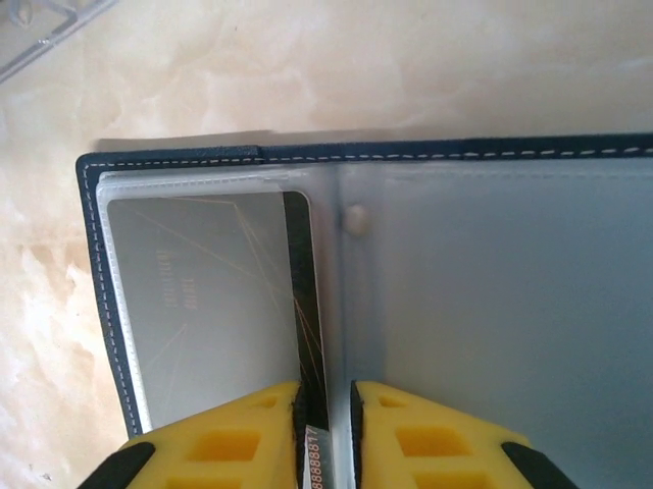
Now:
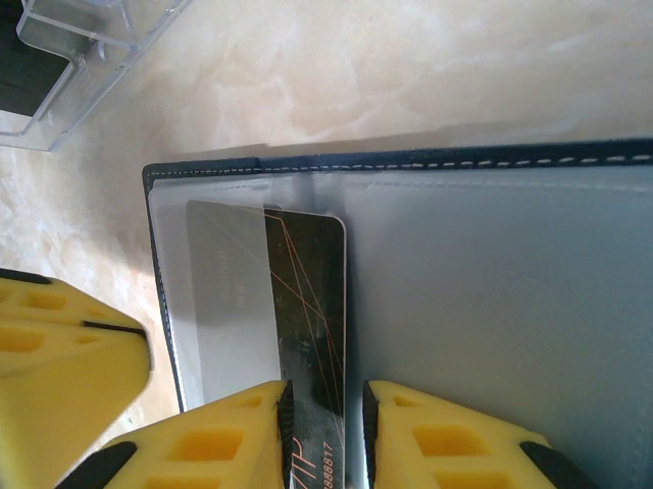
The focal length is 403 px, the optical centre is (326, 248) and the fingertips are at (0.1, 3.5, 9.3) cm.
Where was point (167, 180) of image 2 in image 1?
[122, 173]
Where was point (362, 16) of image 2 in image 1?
[413, 13]
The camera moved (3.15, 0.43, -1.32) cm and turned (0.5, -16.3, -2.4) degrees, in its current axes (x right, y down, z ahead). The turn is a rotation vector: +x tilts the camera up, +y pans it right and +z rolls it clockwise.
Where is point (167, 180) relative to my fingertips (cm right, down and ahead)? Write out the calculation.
Same point in image 1: (122, 173)
Lens distortion: small
Corrected for the turn = (122, 173) rotated by (-0.5, 16.3, 2.4) degrees = (254, 178)
Disparity in x = 254 − 167 = 87 px
Pixels from centre = 254 − 326 = -72 px
Depth = (focal length × move right − pixels from centre × move ahead) / disparity = (403 × 3.15 − (-72) × (-1.32)) / 87 = (1269.45 − 95.04) / 87 = 1174.41 / 87 = 13.5 cm
Right of the camera = (x − centre x) × depth / focal length = (167 − 326) × 13.5 / 403 = -5.3 cm
Down from the camera = (y − centre y) × depth / focal length = (180 − 248) × 13.5 / 403 = -2.3 cm
Offset = (right, down, depth) − fingertips = (-5.3, -2.3, 13.5) − (0.1, 3.5, 9.3) = (-5.4, -5.8, 4.2) cm
Would closing now pinch that exact spot? no
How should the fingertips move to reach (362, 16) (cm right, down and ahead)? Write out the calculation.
Same point in image 1: (413, 13)
Lens distortion: small
Corrected for the turn = (413, 13) rotated by (-0.5, 16.3, 2.4) degrees = (555, -2)
Disparity in x = 555 − 362 = 193 px
Pixels from centre = 555 − 326 = 229 px
Depth = (focal length × move right − pixels from centre × move ahead) / disparity = (403 × 3.15 − 229 × (-1.32)) / 193 = (1269.45 − (-302.28)) / 193 = 1571.73 / 193 = 8.1 cm
Right of the camera = (x − centre x) × depth / focal length = (362 − 326) × 8.1 / 403 = 0.7 cm
Down from the camera = (y − centre y) × depth / focal length = (16 − 248) × 8.1 / 403 = -4.7 cm
Offset = (right, down, depth) − fingertips = (0.7, -4.7, 8.1) − (0.1, 3.5, 9.3) = (0.6, -8.2, -1.2) cm
Would closing now pinch that exact spot? no
